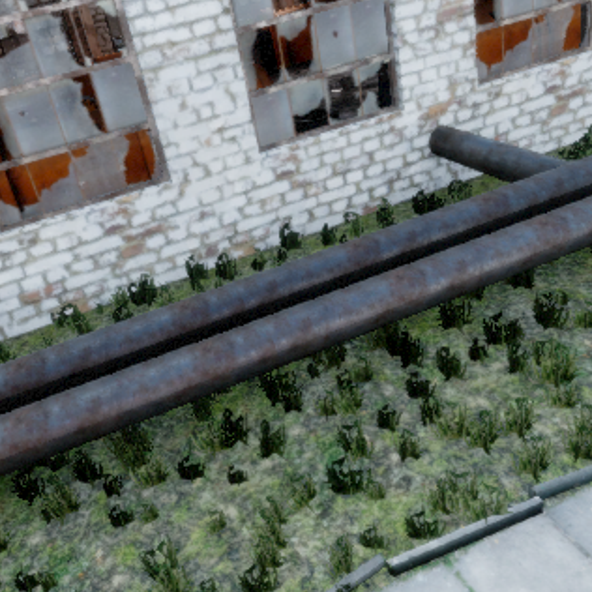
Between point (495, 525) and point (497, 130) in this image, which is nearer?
point (495, 525)

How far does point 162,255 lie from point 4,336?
298cm

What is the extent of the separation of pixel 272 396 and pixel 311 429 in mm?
630

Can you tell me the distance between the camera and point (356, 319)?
688cm

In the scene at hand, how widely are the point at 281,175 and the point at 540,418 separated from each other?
5.90 meters

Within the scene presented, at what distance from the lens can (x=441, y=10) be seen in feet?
34.4

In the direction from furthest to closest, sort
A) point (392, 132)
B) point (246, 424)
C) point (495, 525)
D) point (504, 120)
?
1. point (504, 120)
2. point (392, 132)
3. point (246, 424)
4. point (495, 525)

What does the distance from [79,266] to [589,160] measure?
26.5ft

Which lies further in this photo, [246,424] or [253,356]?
[246,424]

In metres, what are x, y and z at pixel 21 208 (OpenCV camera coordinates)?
(-5.68, -1.81, 11.72)

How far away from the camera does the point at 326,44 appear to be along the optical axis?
944 inches

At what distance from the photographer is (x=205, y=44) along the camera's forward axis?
358 inches

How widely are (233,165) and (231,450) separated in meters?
5.14

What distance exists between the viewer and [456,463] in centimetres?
640

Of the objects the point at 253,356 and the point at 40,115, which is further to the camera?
the point at 40,115

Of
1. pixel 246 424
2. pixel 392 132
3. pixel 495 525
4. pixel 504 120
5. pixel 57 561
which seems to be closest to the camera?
pixel 495 525

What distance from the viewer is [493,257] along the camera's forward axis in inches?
290

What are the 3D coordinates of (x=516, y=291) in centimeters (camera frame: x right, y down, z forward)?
(303, -12, 878)

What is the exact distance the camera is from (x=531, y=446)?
6452 mm

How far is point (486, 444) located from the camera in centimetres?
638

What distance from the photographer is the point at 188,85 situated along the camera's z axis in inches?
365

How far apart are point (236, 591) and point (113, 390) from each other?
2207 mm

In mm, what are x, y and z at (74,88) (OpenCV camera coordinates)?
(-8243, -7684, 20833)
